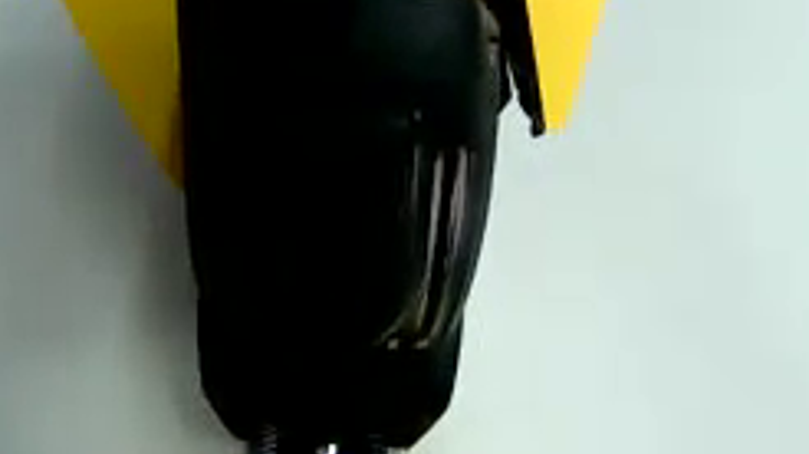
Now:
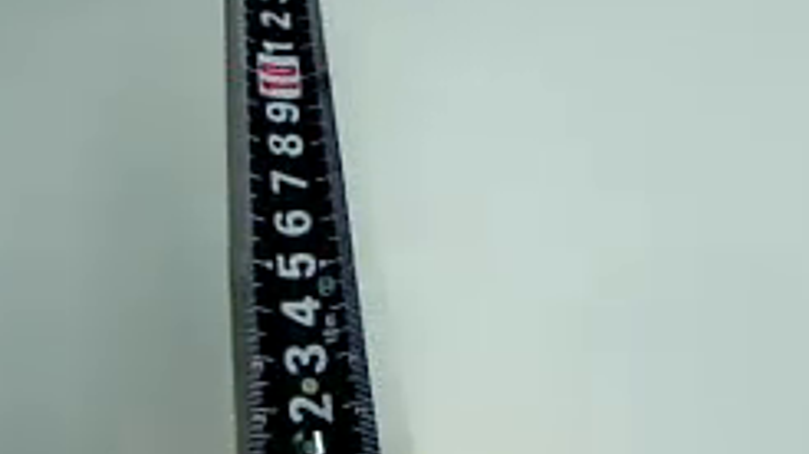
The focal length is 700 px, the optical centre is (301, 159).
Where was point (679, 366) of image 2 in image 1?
out of view
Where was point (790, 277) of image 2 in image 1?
out of view
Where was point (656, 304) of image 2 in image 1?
out of view
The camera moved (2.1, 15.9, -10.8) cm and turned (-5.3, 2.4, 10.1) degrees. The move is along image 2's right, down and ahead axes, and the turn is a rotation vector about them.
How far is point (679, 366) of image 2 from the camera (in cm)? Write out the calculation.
Match in image 1: out of view, so can't triangulate
Estimated depth: about 13.3 cm
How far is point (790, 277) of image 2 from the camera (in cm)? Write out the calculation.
Match in image 1: out of view, so can't triangulate
Estimated depth: about 14.0 cm
